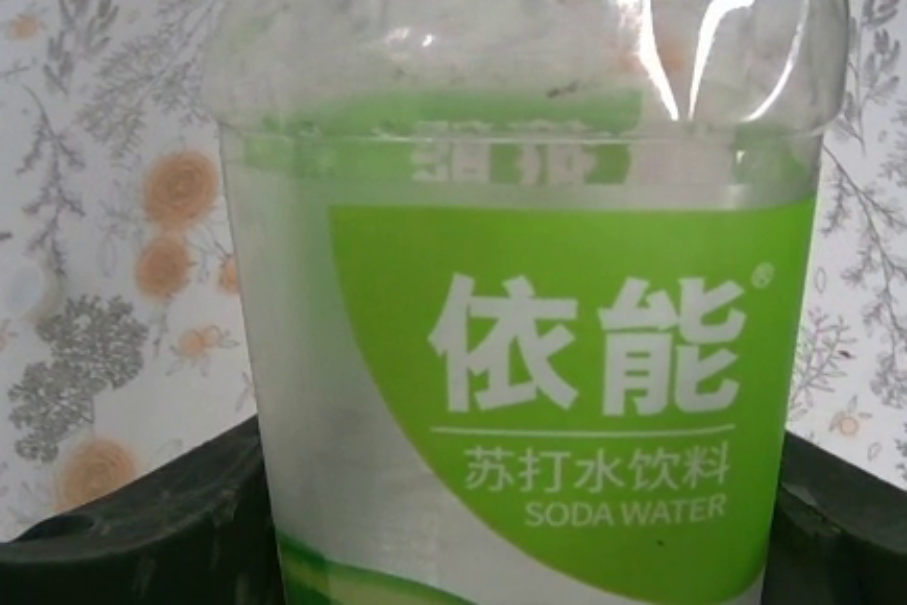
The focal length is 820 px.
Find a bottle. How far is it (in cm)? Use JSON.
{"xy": [530, 46], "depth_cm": 6.3}
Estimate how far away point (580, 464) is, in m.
0.068
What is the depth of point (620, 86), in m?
0.061
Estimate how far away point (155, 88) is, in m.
0.427
